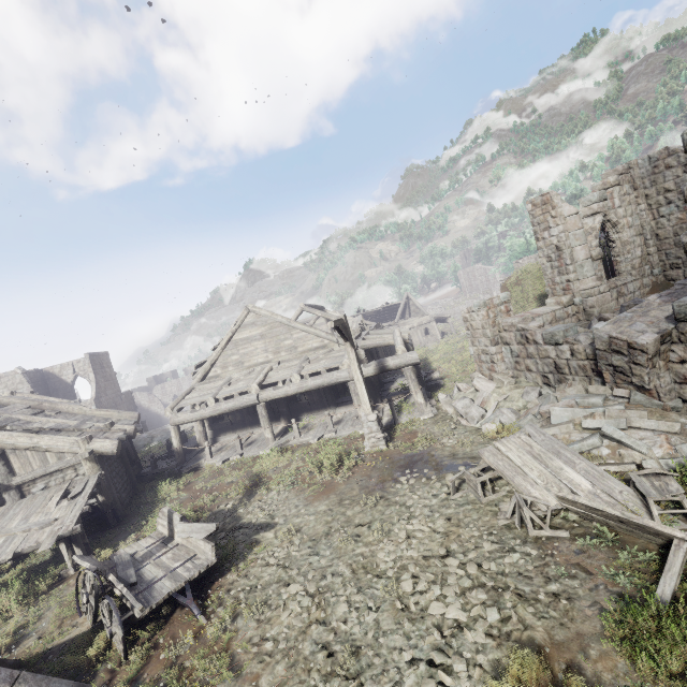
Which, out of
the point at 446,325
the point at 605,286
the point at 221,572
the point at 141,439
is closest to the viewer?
the point at 221,572

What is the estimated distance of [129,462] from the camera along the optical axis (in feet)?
49.2

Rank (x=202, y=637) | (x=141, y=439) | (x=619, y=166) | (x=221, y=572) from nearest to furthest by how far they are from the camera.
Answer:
(x=202, y=637) → (x=221, y=572) → (x=619, y=166) → (x=141, y=439)

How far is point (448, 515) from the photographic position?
7414 millimetres

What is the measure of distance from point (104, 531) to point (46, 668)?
595 cm

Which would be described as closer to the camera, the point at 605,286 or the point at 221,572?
the point at 221,572

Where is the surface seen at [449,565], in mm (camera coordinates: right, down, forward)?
(1869, 3917, 6070)

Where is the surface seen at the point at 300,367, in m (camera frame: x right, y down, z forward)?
(-1.94, 1.08, 15.35)

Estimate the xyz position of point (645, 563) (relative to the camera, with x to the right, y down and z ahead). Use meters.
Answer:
(4.39, 3.19, 4.99)

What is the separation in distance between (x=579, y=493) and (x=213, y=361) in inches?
631

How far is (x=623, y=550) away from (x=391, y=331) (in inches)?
624

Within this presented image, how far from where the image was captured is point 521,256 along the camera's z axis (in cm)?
5250

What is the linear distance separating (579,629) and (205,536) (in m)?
6.87

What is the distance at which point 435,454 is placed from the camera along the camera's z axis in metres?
10.4

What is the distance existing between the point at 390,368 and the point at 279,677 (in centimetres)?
1017

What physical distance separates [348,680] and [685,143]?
35.4ft

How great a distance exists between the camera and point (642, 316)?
8.40 m

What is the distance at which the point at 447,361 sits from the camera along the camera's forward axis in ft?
66.6

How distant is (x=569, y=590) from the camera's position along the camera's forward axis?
5000 millimetres

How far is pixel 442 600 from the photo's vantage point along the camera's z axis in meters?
5.44

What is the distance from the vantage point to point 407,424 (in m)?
13.1

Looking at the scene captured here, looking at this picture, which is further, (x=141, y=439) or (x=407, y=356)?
(x=141, y=439)

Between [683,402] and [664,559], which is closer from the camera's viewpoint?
[664,559]
